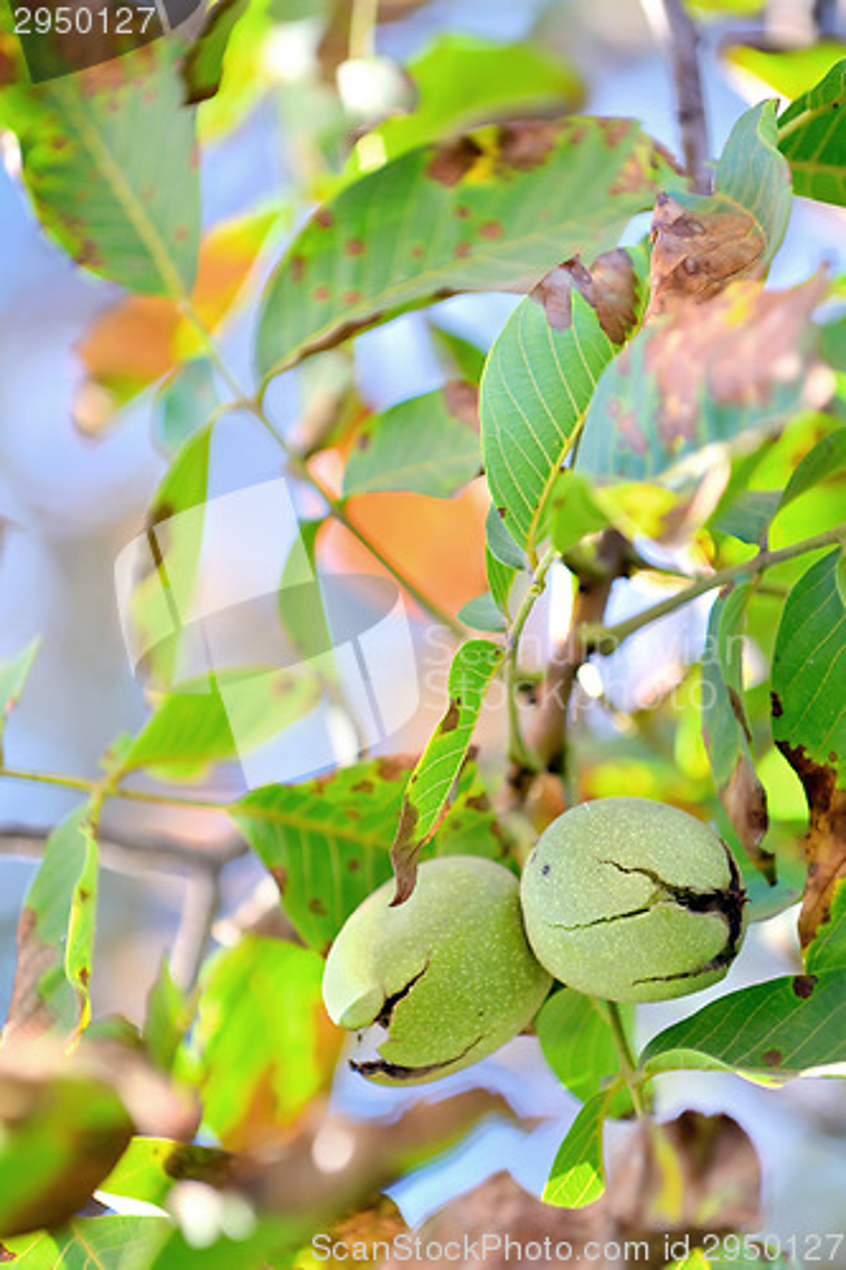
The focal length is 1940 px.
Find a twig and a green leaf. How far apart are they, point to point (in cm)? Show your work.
Twig: pixel (572, 656), depth ≈ 41.5 cm
Green leaf: pixel (456, 227), depth ≈ 45.1 cm
Offset in the image plane ≈ 10.2 cm
Depth offset = 45.1 - 41.5 = 3.6 cm
Total distance = √(offset in the image plane² + depth offset²) = √(10.2² + 3.6²) = 10.8 cm
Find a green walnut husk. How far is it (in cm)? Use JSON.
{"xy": [435, 974], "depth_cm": 38.6}
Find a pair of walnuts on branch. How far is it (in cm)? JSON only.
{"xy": [532, 935], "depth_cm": 38.6}
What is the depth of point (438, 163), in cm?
45.7
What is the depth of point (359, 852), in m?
0.429
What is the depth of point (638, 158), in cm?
43.7
